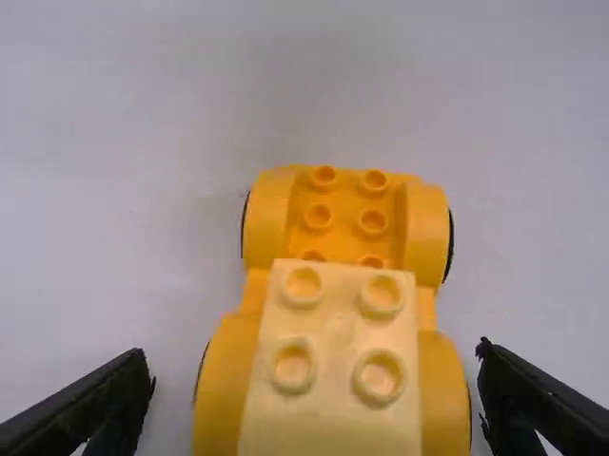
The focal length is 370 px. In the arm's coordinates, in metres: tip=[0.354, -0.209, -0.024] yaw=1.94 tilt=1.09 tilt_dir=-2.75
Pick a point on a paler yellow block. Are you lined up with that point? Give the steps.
Paler yellow block: at (328, 380)
Spot straight below the gripper: (314, 366)
Offset right in the picture ≈ 0.004 m
Offset up in the picture ≈ -0.010 m
Picture right, in the arm's axes = (cos(yaw), sin(yaw)) = (cos(1.94), sin(1.94)) = (-0.361, 0.933)
Picture up, in the arm's axes = (-sin(yaw), cos(yaw)) = (-0.933, -0.361)
Move = offset right × picture right + offset up × picture up = 0.004 × (-0.361, 0.933) + (-0.010) × (-0.933, -0.361) = (0.008, 0.007) m
Target = tip + move = (0.354, -0.209) + (0.008, 0.007) = (0.362, -0.202) m
Length of the move = √(0.008² + 0.007²) = 0.011 m
Lined up (within 0.02 m)? 0.011 < 0.02, so yes
